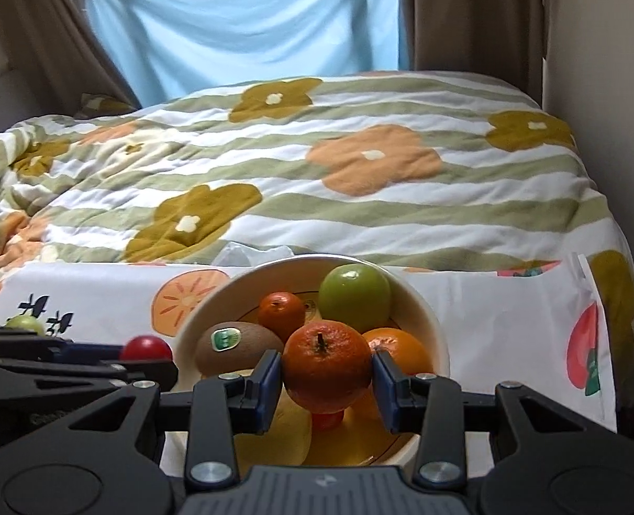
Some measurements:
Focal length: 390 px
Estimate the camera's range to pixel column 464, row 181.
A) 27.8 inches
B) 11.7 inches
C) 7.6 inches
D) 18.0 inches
A) 27.8 inches
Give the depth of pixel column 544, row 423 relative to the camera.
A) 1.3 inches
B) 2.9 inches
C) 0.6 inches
B) 2.9 inches
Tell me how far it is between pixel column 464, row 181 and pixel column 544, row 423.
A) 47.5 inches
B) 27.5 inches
B) 27.5 inches
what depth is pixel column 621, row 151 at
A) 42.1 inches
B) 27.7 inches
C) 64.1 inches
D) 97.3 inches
B) 27.7 inches
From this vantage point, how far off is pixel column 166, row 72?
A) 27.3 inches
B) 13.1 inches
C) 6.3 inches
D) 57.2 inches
D) 57.2 inches
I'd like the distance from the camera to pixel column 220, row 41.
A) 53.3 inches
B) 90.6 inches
A) 53.3 inches
